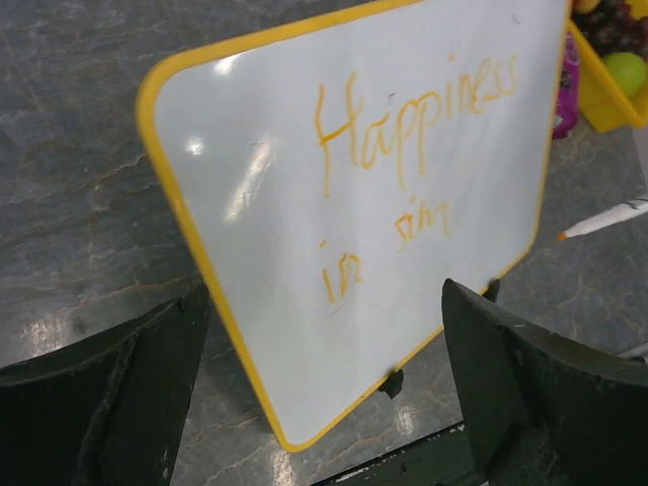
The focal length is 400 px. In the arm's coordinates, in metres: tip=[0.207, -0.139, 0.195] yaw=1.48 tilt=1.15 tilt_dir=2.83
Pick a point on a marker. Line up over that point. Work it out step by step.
Marker: at (618, 215)
Where the gripper would land: (260, 309)
Offset right in the picture: about 0.194 m
Offset up in the picture: about 0.056 m
Picture right, in the arm's axes = (cos(yaw), sin(yaw)) = (cos(1.48), sin(1.48)) = (0.091, 0.996)
Picture up, in the arm's axes = (-sin(yaw), cos(yaw)) = (-0.996, 0.091)
Move = offset right * picture right + offset up * picture up = 0.194 * (0.091, 0.996) + 0.056 * (-0.996, 0.091) = (-0.038, 0.198) m
Goal = tip + move = (0.207, -0.139) + (-0.038, 0.198) = (0.169, 0.059) m
Distance to move = sqrt((-0.038)^2 + 0.198^2) = 0.202 m
Lined up to begin with (within 0.02 m)? 0.202 >= 0.02, so no
